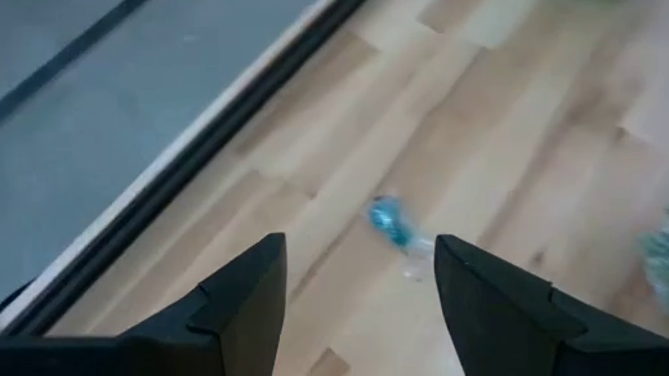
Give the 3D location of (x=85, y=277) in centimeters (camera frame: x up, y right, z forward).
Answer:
(-7.4, -20.6, 34.0)

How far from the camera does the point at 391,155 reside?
0.381m

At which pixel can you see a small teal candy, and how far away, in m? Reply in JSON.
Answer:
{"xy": [392, 222], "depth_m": 0.355}

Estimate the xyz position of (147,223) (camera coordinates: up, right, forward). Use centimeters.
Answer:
(-3.1, -16.4, 36.2)

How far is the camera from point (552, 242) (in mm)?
354

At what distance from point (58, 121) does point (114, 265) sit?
1.262 meters

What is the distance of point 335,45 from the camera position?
16.52 inches

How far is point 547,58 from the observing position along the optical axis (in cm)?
41.1

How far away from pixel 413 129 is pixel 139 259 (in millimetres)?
269

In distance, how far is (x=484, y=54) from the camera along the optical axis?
414mm

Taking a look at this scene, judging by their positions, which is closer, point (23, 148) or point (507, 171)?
point (507, 171)

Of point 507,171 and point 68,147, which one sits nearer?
point 507,171

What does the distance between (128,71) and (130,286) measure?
50.31 inches

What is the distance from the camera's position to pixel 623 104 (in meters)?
0.394

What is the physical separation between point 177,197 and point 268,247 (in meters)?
0.303

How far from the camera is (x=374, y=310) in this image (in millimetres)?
338

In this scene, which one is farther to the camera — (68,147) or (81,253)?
(68,147)

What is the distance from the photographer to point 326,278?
347mm
